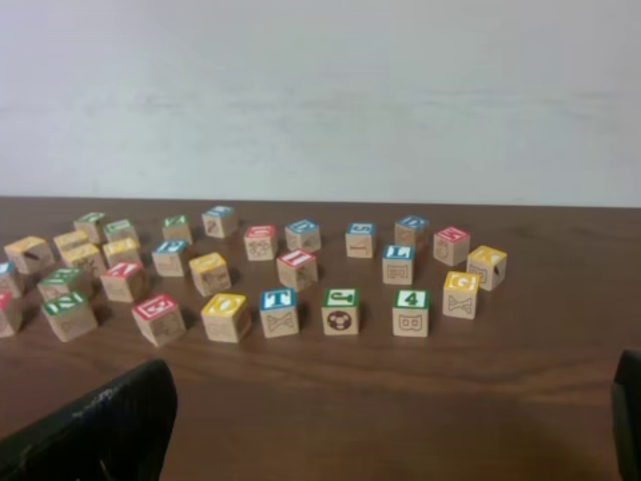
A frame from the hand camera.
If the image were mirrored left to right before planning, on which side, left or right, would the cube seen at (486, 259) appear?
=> left
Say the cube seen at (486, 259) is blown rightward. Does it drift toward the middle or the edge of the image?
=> the edge
